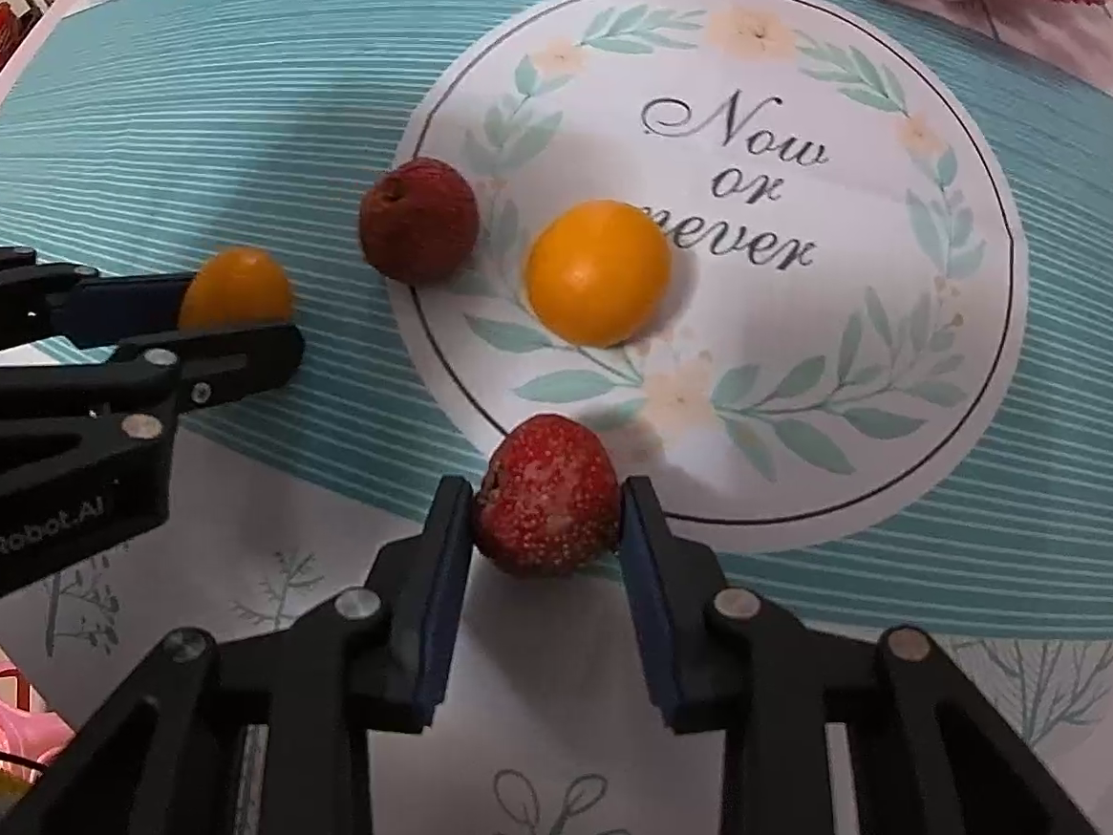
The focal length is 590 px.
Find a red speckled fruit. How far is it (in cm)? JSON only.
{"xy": [549, 500], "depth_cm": 10.4}
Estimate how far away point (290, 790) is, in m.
0.043
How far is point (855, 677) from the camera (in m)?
0.062
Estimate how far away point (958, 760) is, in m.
0.047
